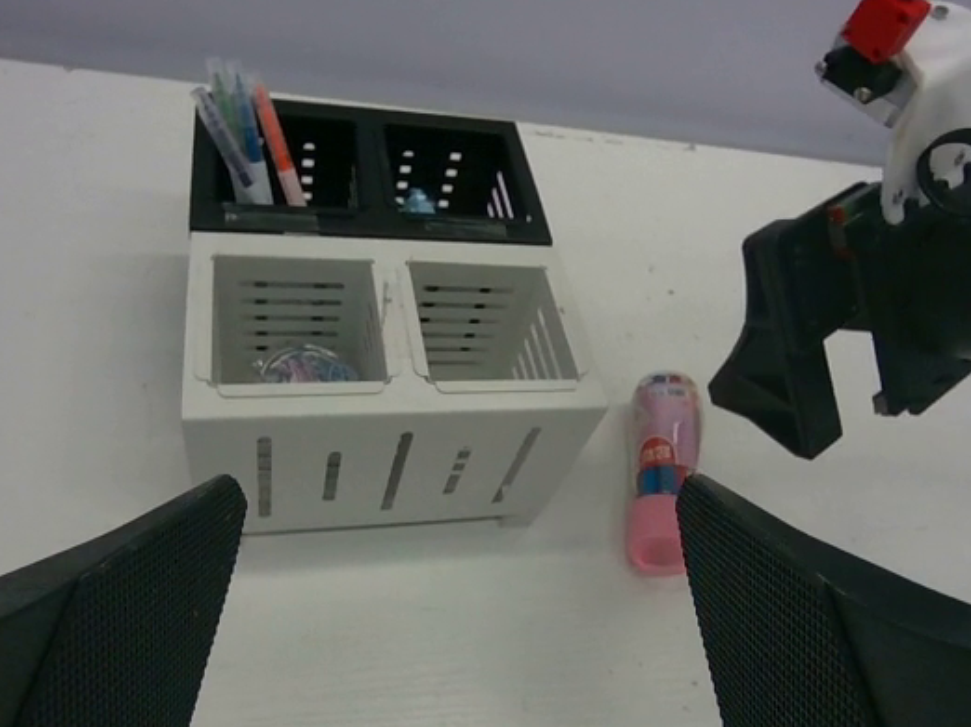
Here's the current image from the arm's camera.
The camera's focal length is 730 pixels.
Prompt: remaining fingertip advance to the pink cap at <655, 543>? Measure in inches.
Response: About 5.4in.

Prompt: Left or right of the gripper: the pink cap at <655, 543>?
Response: Right.

